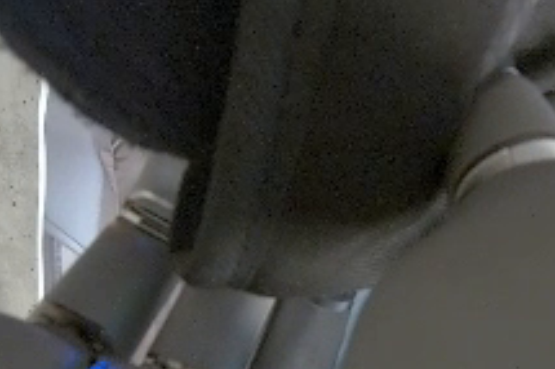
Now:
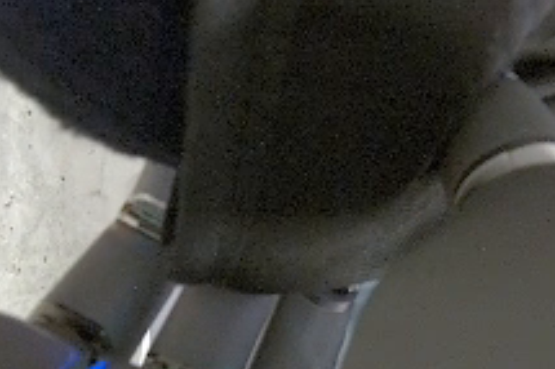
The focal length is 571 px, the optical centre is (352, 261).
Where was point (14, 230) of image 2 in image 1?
out of view
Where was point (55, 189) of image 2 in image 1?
out of view
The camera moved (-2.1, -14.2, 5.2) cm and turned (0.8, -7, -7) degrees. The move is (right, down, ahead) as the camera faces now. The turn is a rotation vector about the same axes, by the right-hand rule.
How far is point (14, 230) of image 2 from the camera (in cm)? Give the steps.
Same point in image 1: out of view, so can't triangulate
Depth ≈ 43.5 cm
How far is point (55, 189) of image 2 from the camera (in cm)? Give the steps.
Same point in image 1: out of view, so can't triangulate
Depth ≈ 47.8 cm
